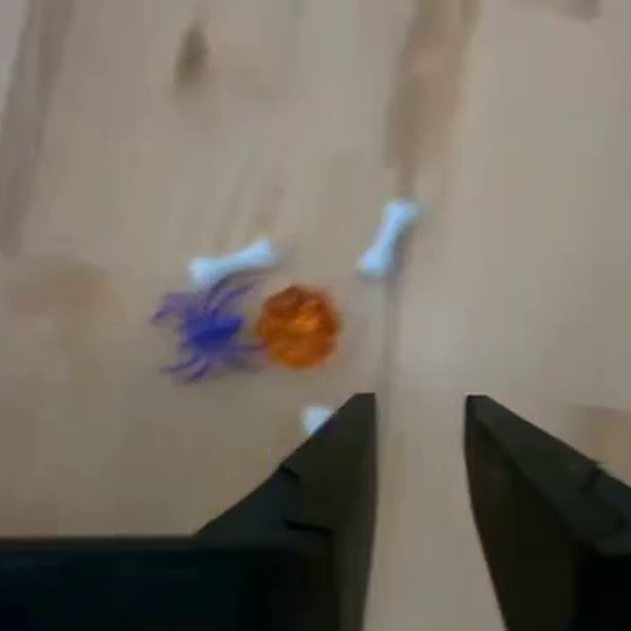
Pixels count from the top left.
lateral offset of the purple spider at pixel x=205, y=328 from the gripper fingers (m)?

0.057 to the left

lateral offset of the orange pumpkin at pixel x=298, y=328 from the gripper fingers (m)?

0.031 to the left

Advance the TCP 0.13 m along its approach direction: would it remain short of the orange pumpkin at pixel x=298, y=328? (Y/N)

N

